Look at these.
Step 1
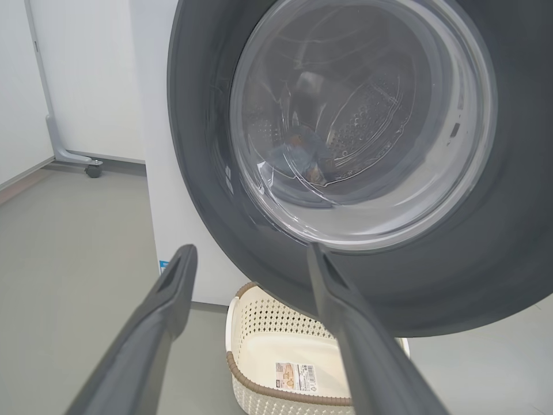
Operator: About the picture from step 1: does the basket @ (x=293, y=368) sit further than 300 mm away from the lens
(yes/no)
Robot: Yes.
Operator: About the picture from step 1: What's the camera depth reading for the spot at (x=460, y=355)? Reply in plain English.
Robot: Around 636 mm.
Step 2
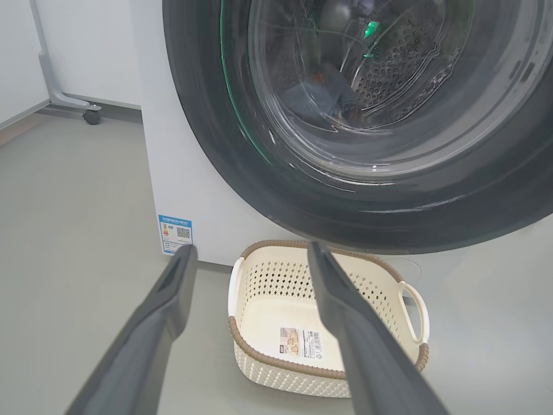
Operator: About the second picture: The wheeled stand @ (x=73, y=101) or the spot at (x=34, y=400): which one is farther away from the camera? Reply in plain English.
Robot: I think the wheeled stand @ (x=73, y=101).
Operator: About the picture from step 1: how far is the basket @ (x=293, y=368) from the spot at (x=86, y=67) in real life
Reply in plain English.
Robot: Best guess: 1039 mm.
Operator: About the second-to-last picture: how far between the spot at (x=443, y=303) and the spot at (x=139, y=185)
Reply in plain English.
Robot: They're about 937 mm apart.
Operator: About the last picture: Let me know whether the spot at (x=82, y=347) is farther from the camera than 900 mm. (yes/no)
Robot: No.
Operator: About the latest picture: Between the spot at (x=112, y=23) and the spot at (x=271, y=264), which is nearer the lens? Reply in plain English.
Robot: The spot at (x=271, y=264), by the look of it.
